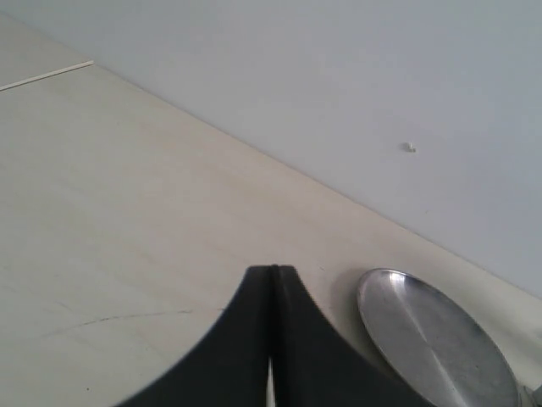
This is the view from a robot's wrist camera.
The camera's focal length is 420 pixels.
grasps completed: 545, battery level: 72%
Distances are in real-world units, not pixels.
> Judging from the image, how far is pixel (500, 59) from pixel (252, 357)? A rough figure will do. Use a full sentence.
The estimated distance from pixel (252, 357) to pixel (500, 59) is 62 cm.
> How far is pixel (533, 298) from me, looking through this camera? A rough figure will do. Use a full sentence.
Pixel (533, 298) appears at a camera distance of 71 cm.
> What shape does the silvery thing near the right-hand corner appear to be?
Oval, with a rounded edge
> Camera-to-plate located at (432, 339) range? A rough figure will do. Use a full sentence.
The distance between the lens and the plate located at (432, 339) is 48 cm.
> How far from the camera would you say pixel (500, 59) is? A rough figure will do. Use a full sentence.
From where the picture was taken, pixel (500, 59) is about 56 cm away.
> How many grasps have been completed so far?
545 grasps
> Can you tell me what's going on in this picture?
A dark gripper points over a pale, mostly bare surface beside a light grey wall, with a shiny metal dish-like object at the lower right.
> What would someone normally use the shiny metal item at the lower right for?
It looks like a metal dish or pan, which is normally used for holding things such as food.
